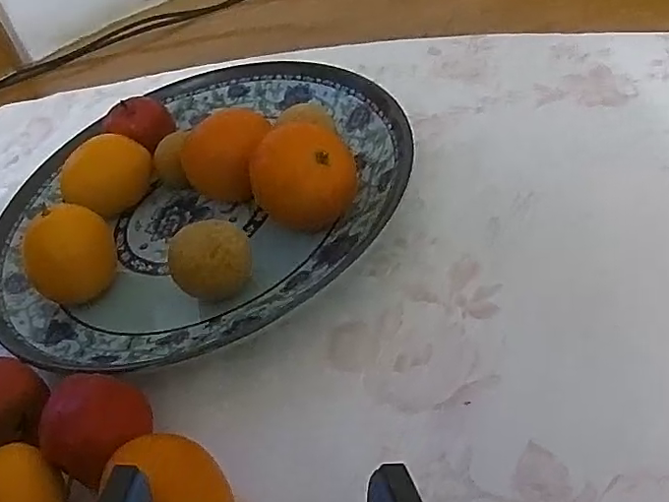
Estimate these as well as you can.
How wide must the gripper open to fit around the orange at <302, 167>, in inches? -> about 1.4 in
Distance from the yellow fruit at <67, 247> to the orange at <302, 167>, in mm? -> about 84 mm
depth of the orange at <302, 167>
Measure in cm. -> about 18.3 cm
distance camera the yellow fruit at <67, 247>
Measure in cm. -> about 19.9 cm
